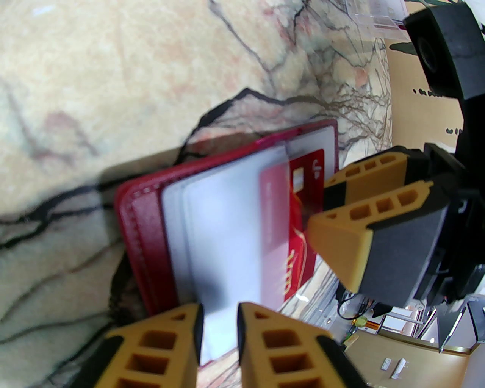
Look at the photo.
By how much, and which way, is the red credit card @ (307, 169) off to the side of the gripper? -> 52mm to the right
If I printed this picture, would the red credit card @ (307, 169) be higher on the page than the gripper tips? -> yes
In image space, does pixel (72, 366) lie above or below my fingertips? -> below
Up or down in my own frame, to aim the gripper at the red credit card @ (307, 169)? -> up
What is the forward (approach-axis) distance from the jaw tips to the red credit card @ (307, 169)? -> 50mm
